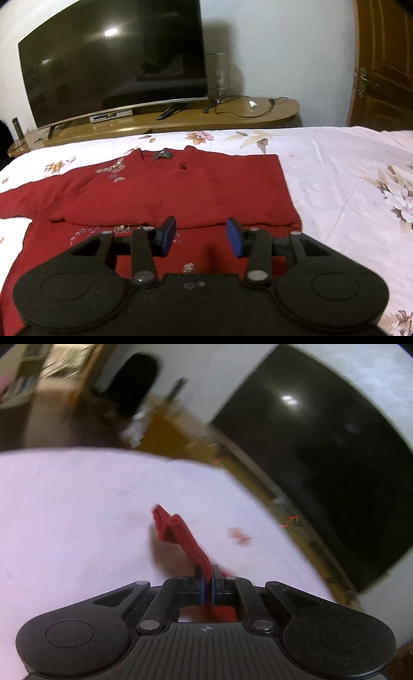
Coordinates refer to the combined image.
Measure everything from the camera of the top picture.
**Estimate the camera's range to the floral bedsheet located at (336,165).**
About 334 mm

**how far the red embroidered sweater located at (165,191) from the spot at pixel (185,96)**
About 693 mm

**What's the distance between the floral bedsheet located at (336,165) and the spot at pixel (224,156)?**
About 244 mm

**Does the red embroidered sweater located at (165,191) lie farther from the camera than the spot at pixel (222,143)? Reply YES or NO.**
NO

**How far back from the lens is the spot at pixel (88,179)?**
About 356 mm

**Report the depth value at the spot at pixel (188,39).**
About 693 mm

